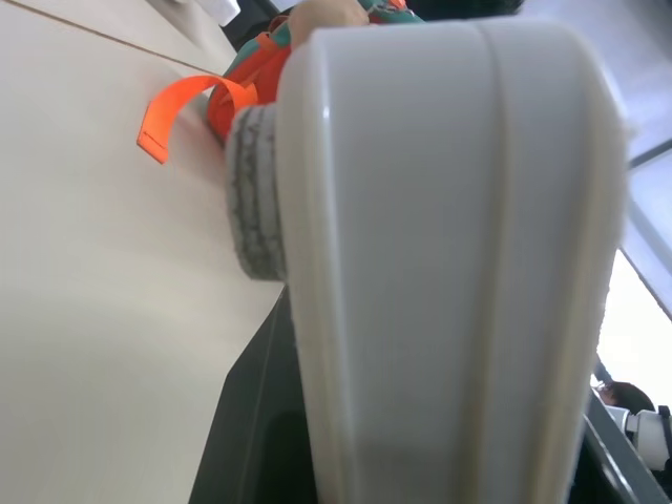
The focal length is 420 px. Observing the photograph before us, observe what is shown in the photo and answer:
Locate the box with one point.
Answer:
(452,261)

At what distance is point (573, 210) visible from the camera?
48mm

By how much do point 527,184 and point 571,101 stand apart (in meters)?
0.01

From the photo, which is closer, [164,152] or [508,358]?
[508,358]

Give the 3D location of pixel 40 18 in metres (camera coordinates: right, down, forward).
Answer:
(-0.161, -0.128, 0.223)

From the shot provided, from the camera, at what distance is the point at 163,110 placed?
28.0 cm

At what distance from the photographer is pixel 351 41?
5.1cm

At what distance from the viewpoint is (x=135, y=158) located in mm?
238

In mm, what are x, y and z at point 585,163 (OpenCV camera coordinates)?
(29, -10, 47)

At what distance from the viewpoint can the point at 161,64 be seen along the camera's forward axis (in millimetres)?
305

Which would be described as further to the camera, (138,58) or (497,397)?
(138,58)

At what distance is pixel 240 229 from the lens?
0.186 feet

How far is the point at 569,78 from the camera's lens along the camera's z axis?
48 mm

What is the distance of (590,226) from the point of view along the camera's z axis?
0.05 meters

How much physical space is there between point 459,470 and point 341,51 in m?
0.06
